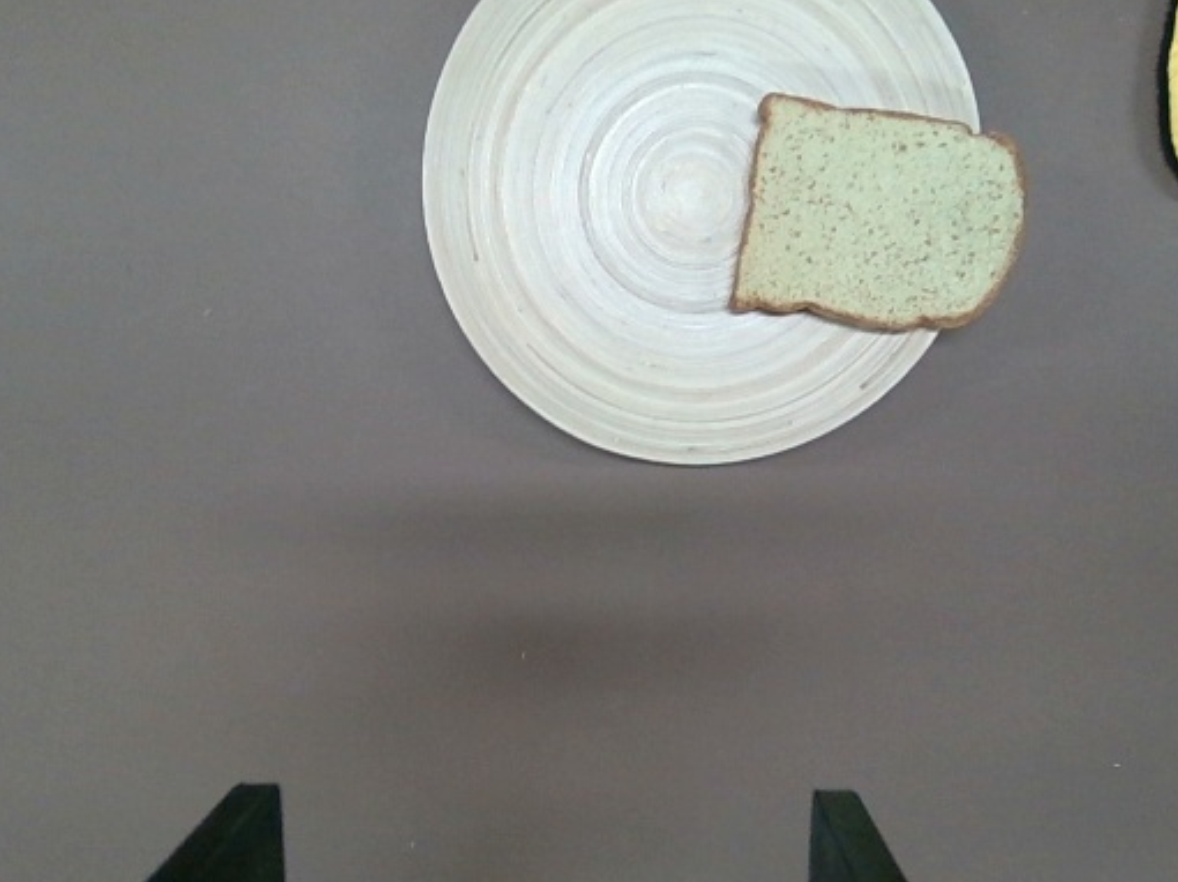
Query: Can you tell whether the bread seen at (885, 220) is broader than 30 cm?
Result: No
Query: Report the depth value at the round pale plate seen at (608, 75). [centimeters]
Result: Approximately 49 cm
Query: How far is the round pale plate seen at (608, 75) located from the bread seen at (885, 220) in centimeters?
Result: Approximately 17 cm
